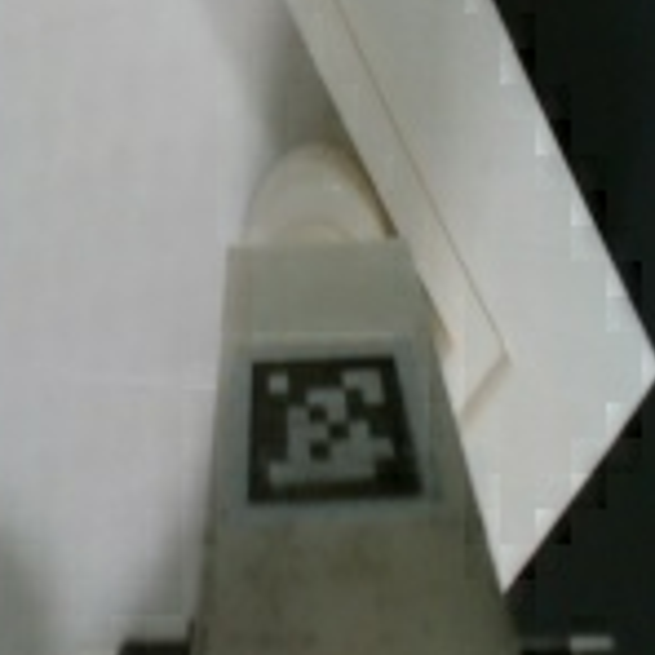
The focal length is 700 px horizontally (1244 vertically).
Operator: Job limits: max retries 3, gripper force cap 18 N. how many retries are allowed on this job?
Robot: 3 retries max
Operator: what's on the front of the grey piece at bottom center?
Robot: It's a square black-and-white fiducial marker.
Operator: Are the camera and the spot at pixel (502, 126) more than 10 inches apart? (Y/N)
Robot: N
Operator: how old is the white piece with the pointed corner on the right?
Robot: can't tell its age from a photo
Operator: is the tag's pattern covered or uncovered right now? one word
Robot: Uncovered
